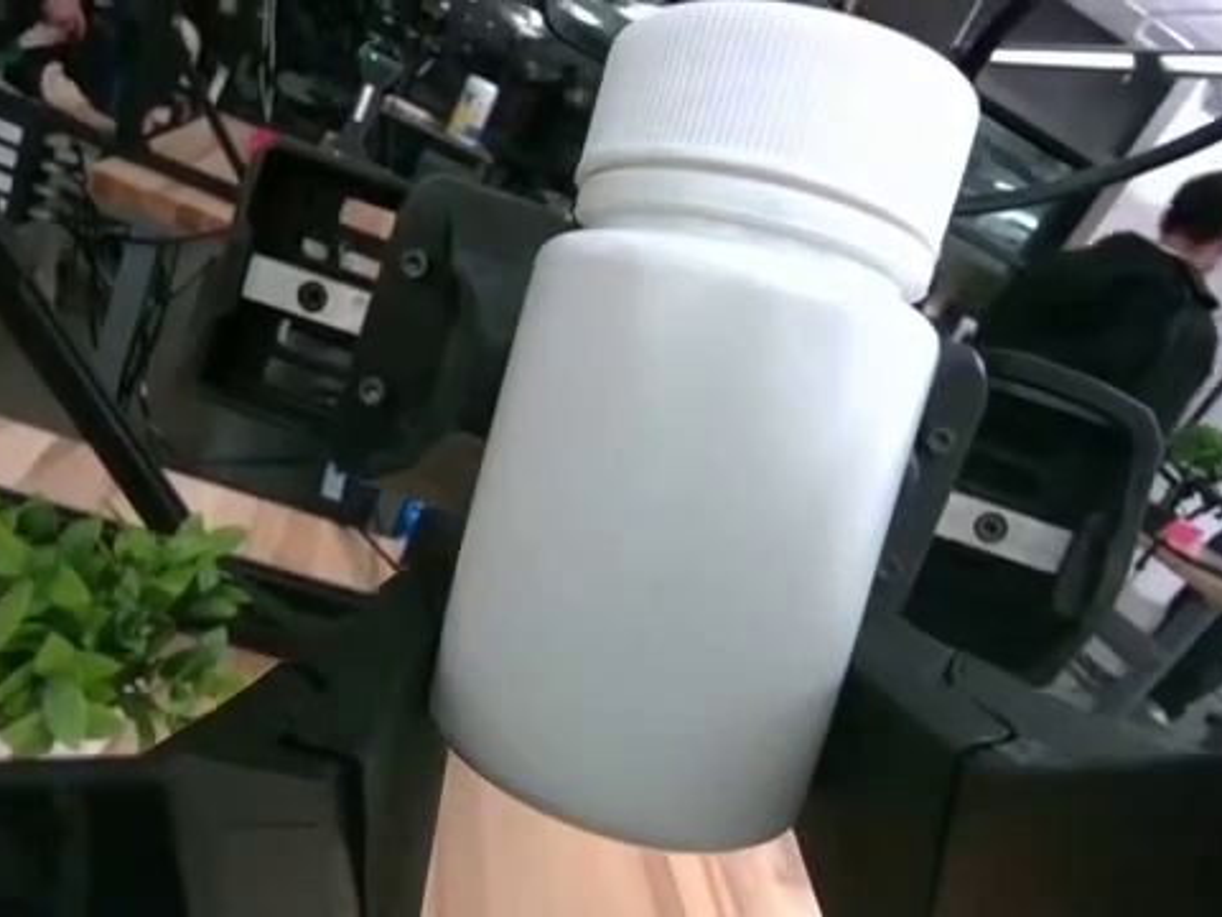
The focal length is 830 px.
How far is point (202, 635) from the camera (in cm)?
39.0
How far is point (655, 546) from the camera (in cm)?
7.1
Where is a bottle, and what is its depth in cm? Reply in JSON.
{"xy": [726, 357], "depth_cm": 6.9}
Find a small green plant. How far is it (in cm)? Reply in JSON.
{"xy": [1207, 457], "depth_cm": 277.7}
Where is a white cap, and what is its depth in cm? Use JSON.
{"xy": [787, 92], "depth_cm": 7.1}
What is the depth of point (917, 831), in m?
0.066
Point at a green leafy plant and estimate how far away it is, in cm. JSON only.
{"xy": [47, 625], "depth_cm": 33.0}
